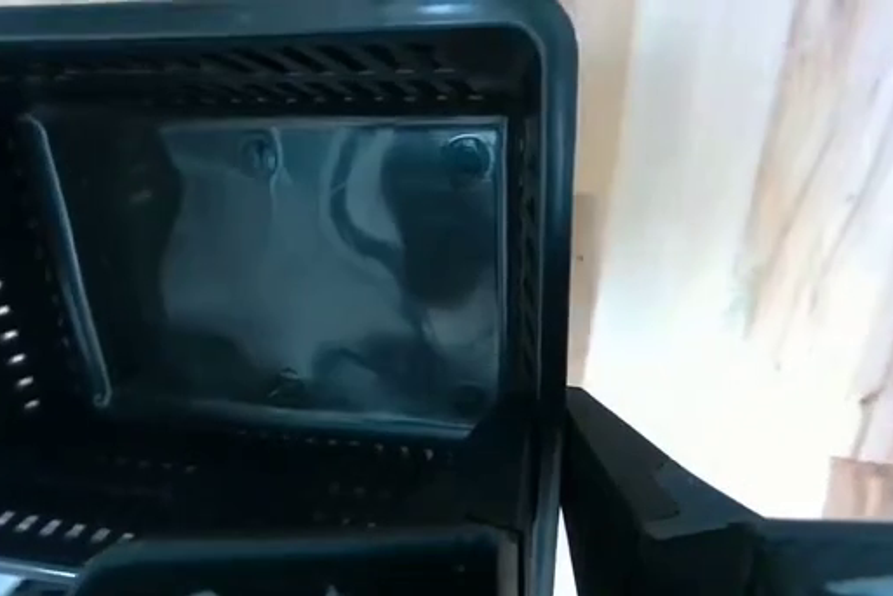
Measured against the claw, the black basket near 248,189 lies left.
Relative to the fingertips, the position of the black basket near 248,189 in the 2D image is higher.
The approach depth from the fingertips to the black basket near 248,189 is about 93 mm.
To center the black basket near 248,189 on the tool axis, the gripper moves 89 mm to the left and 32 mm up.
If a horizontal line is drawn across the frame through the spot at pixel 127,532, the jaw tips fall above it.
